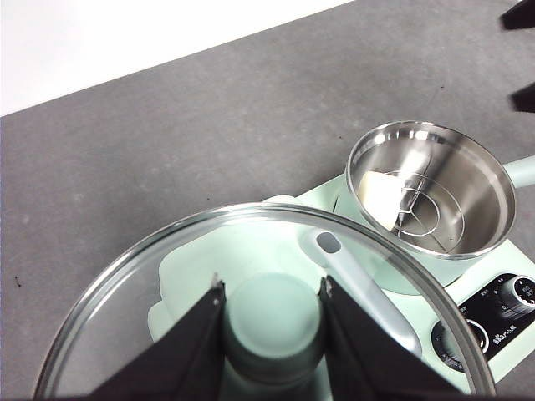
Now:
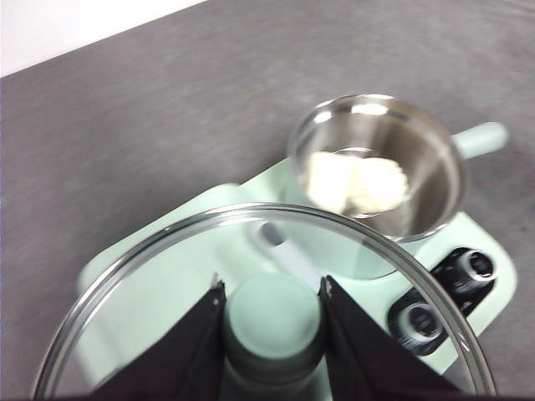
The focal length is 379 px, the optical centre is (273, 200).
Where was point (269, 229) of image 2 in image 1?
[324, 236]
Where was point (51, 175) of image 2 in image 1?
[123, 178]
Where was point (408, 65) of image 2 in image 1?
[455, 97]
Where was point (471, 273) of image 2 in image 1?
[517, 299]
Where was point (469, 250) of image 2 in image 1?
[515, 276]
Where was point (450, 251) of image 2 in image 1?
[497, 276]
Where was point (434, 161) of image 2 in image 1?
[482, 188]
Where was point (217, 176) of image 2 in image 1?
[271, 188]
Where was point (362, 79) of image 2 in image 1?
[410, 108]
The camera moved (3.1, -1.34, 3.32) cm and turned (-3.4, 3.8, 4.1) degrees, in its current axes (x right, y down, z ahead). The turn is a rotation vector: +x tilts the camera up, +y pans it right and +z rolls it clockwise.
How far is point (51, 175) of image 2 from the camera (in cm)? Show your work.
Match in image 1: (123, 178)
Lens distortion: small
Corrected for the turn = (123, 178) rotated by (3.4, -3.8, -4.1) degrees = (90, 166)
Shift in x = 90 − 51 = 39 px
Pixels from centre = 90 − 273 = -183 px
Depth = (focal length × move right − pixels from centre × move ahead) / shift = (379 × 3.1 − (-183) × 3.32) / 39 = (1174.9 − (-607.56)) / 39 = 1782.46 / 39 = 45.7 cm
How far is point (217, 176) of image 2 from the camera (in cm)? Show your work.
Match in image 1: (271, 188)
Lens distortion: small
Corrected for the turn = (271, 188) rotated by (3.4, -3.8, -4.1) degrees = (244, 166)
Shift in x = 244 − 217 = 27 px
Pixels from centre = 244 − 273 = -29 px
Depth = (focal length × move right − pixels from centre × move ahead) / shift = (379 × 3.1 − (-29) × 3.32) / 27 = (1174.9 − (-96.28)) / 27 = 1271.18 / 27 = 47.1 cm
